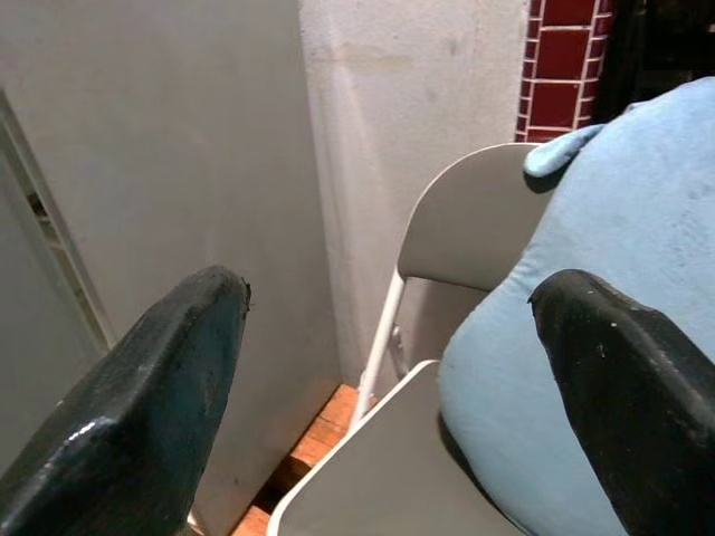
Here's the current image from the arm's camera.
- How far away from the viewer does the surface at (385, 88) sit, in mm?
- 672 mm.
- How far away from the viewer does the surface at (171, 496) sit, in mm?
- 66 mm.
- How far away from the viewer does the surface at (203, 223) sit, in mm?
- 571 mm.
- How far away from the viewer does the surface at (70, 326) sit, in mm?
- 448 mm.
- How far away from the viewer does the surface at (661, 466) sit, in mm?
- 63 mm.
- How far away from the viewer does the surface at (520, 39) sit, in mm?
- 536 mm.
